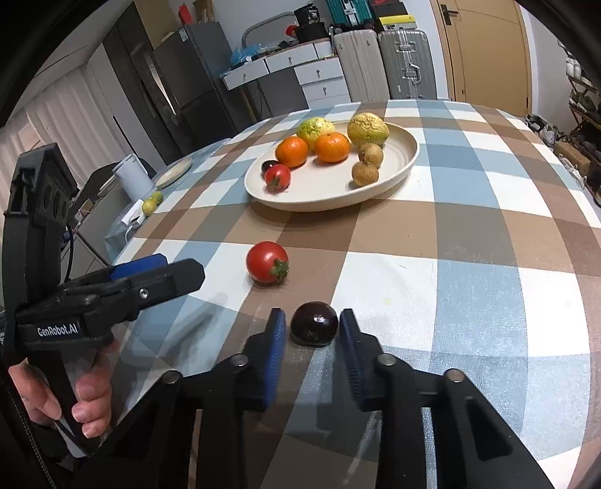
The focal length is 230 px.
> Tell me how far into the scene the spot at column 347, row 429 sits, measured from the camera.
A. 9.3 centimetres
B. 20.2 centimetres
A.
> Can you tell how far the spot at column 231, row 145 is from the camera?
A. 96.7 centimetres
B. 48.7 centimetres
B.
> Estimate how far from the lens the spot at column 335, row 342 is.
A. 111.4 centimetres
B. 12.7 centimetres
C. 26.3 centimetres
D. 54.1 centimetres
B.
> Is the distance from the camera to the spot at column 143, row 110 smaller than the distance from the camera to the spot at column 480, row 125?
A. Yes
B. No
B.
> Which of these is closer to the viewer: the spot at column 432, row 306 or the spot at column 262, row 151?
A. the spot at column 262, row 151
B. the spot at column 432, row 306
B.
